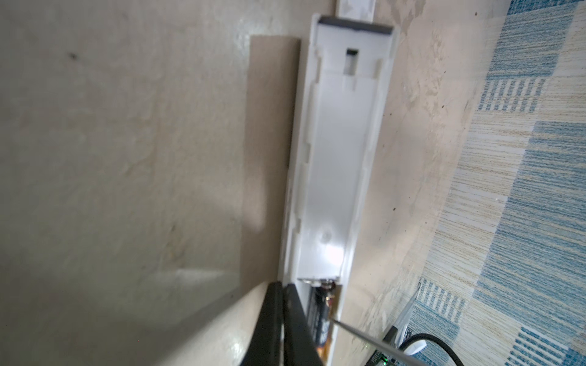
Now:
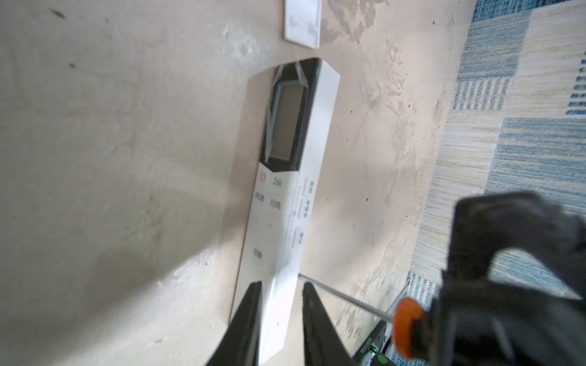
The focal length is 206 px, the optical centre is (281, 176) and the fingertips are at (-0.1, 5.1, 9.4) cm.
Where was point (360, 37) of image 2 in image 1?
[408, 28]
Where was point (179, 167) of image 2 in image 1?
[207, 188]
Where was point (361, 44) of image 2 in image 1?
[408, 36]
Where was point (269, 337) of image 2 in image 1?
out of view
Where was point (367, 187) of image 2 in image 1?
[395, 196]
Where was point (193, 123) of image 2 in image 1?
[226, 133]
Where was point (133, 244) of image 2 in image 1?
[151, 284]
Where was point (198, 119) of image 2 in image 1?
[233, 127]
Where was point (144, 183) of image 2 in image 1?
[165, 211]
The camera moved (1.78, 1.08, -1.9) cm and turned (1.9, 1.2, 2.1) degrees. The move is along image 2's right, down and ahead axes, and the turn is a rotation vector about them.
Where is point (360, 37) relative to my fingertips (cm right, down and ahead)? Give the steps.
In image 1: (408, 28)
Lens distortion: small
Corrected for the turn = (408, 28) rotated by (-1.9, -1.2, -2.1) degrees = (394, 36)
Shift in x = 394 - 360 = 34 px
Pixels from centre = 394 - 281 = 113 px
Depth = (focal length * move right - pixels from centre * move ahead) / shift = (206 * 1.78 - 113 * (-1.9)) / 34 = (366.68 - (-214.7)) / 34 = 581.38 / 34 = 17.1 cm
Right of the camera: about 6.6 cm
Down from the camera: about -10.9 cm
From the fingertips = (right, down, depth) - fingertips = (6.6, -10.9, 17.1) - (-0.1, 5.1, 9.4) = (6.7, -16.0, 7.7) cm
Between the fingers? no
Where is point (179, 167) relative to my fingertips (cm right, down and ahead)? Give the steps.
In image 1: (207, 188)
Lens distortion: small
Corrected for the turn = (207, 188) rotated by (-1.9, -1.2, -2.1) degrees = (203, 198)
Shift in y = 198 - 167 = 31 px
Pixels from centre = 198 - 176 = 22 px
Depth = (focal length * move down - pixels from centre * move ahead) / shift = (206 * 1.08 - 22 * (-1.9)) / 31 = (222.48 - (-41.8)) / 31 = 264.28 / 31 = 8.5 cm
Right of the camera = (x - centre x) * depth / focal length = (179 - 281) * 8.5 / 206 = -4.2 cm
Down from the camera = (y - centre y) * depth / focal length = (167 - 176) * 8.5 / 206 = -0.4 cm
From the fingertips = (right, down, depth) - fingertips = (-4.2, -0.4, 8.5) - (-0.1, 5.1, 9.4) = (-4.1, -5.5, -0.9) cm
Between the fingers? no
